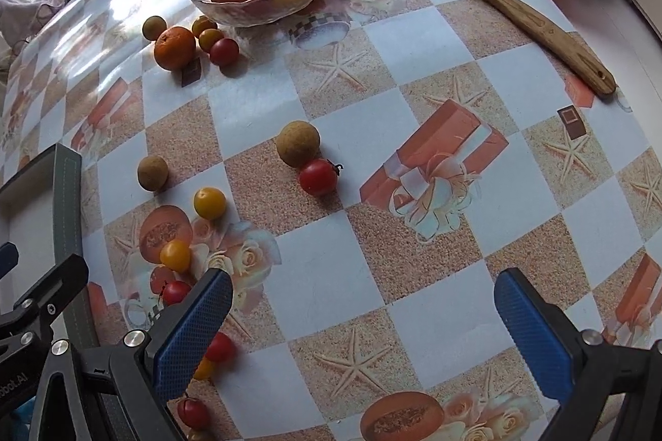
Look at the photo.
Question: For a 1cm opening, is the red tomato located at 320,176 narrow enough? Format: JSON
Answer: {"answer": false}

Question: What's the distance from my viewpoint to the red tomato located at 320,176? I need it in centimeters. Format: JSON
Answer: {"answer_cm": 17.7}

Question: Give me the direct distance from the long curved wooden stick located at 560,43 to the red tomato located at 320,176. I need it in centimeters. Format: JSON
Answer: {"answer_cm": 22.0}

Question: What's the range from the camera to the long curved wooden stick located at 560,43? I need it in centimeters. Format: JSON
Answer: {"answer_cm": 20.1}

